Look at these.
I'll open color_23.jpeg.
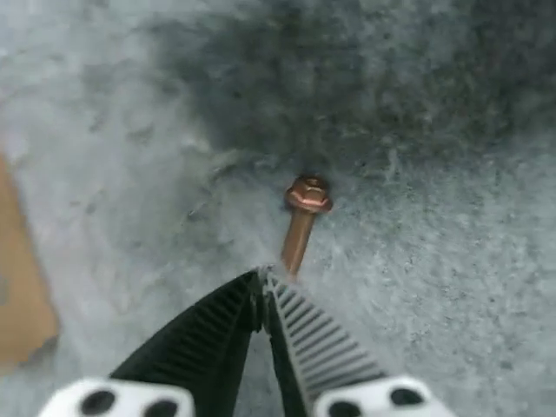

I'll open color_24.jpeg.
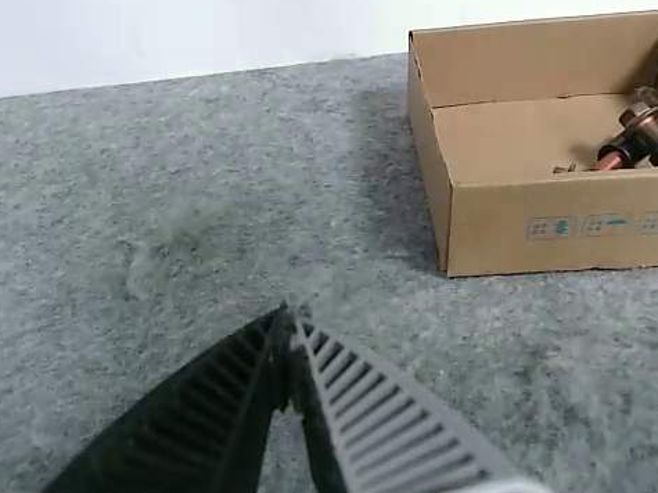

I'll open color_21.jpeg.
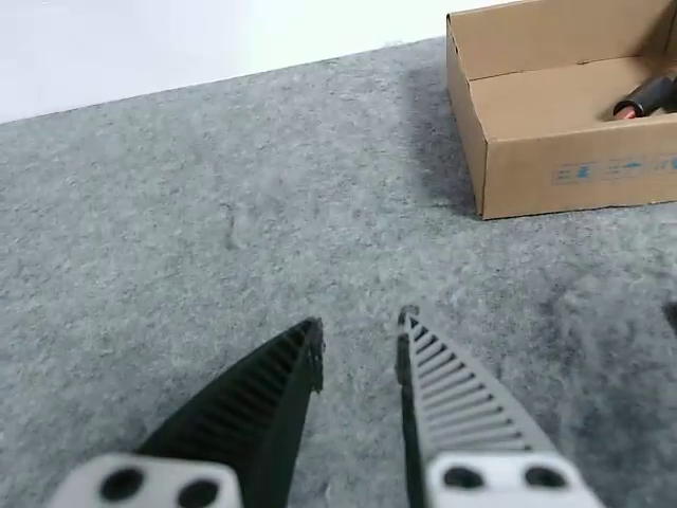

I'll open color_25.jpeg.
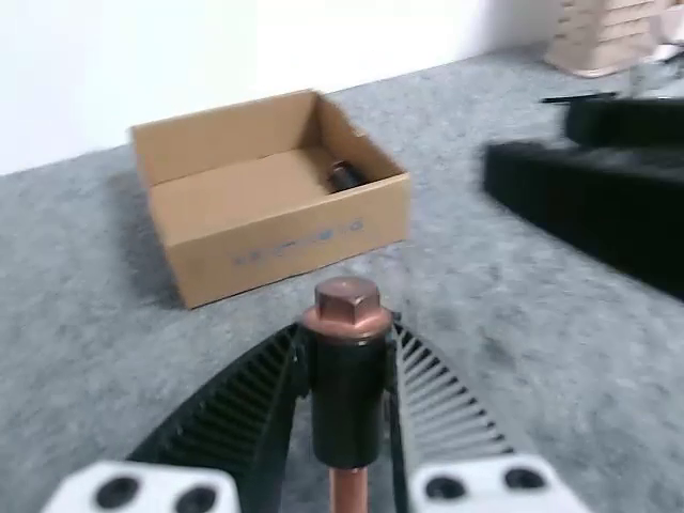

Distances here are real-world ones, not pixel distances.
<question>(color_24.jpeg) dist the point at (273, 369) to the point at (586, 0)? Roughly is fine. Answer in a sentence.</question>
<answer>The direct distance between the point at (273, 369) and the point at (586, 0) works out to 420 millimeters.</answer>
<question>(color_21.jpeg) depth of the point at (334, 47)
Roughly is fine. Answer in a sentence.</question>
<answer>The camera's distance to the point at (334, 47) comes out to 418 millimeters.</answer>
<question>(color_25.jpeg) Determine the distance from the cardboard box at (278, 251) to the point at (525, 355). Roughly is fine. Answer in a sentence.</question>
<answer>The distance from the cardboard box at (278, 251) to the point at (525, 355) is 150 millimeters.</answer>
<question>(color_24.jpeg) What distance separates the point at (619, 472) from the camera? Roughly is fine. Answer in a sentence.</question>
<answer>The photo places the point at (619, 472) at a depth of 208 millimeters.</answer>
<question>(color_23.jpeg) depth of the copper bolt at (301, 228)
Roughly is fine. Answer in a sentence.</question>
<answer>The range from the camera to the copper bolt at (301, 228) is 176 millimeters.</answer>
